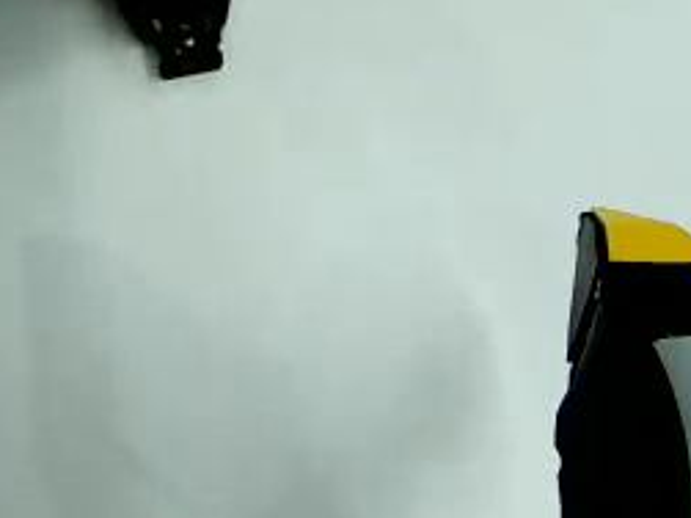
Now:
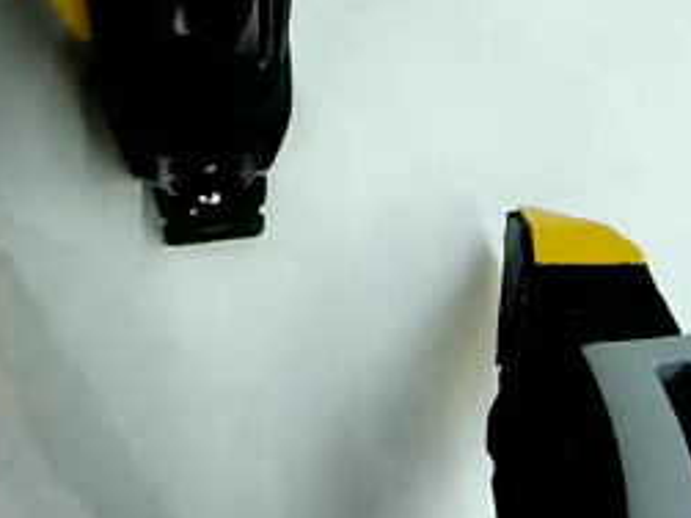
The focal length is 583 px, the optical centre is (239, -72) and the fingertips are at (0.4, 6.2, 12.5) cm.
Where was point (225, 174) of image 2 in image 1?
[195, 29]
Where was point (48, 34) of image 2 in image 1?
out of view
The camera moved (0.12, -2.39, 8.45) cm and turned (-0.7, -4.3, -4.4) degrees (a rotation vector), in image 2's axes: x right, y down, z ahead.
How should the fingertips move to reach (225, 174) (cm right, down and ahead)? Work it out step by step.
In image 1: (195, 29)
Lens distortion: too large to triangulate
Depth by eye ≈ 12.5 cm
Right of the camera ≈ -0.3 cm
Down from the camera ≈ 5.6 cm
From the fingertips = (right, down, depth) - fingertips = (-0.3, 5.6, 12.5) - (0.4, 6.2, 12.5) = (-0.7, -0.6, 0.0) cm
Between the fingers? yes
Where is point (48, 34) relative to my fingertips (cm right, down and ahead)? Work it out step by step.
In image 1: out of view, so can't triangulate
Depth by eye ≈ 18.2 cm
Right of the camera ≈ -6.3 cm
Down from the camera ≈ 3.5 cm
From the fingertips = (right, down, depth) - fingertips = (-6.3, 3.5, 18.2) - (0.4, 6.2, 12.5) = (-6.7, -2.7, 5.7) cm
Between the fingers? no
